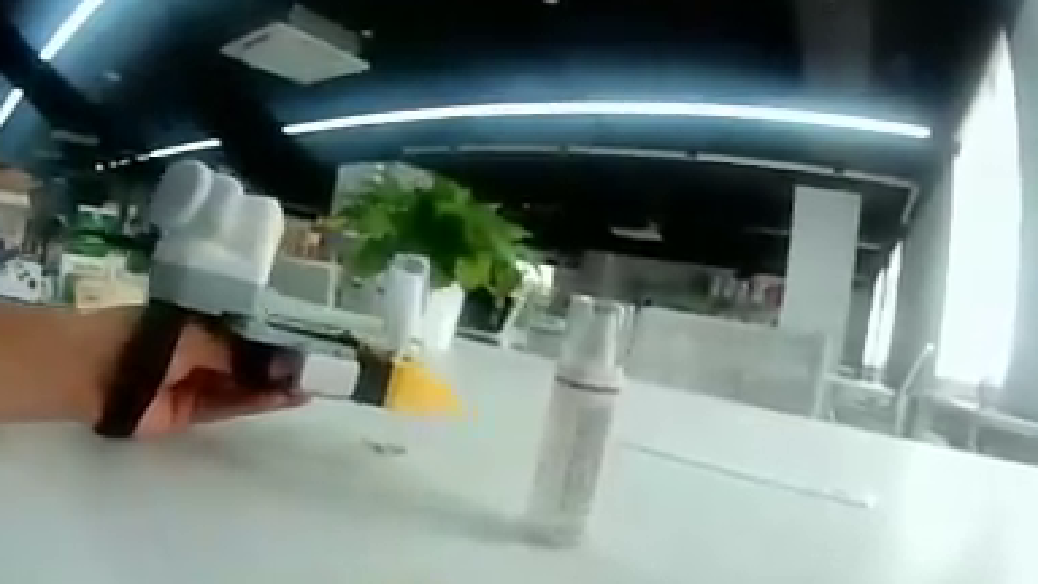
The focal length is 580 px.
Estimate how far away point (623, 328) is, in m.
0.275
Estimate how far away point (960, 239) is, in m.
2.988
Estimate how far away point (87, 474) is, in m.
0.228
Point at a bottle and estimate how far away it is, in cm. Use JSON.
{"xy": [587, 382], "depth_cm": 26.7}
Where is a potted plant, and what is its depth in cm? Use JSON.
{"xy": [471, 252], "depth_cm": 98.4}
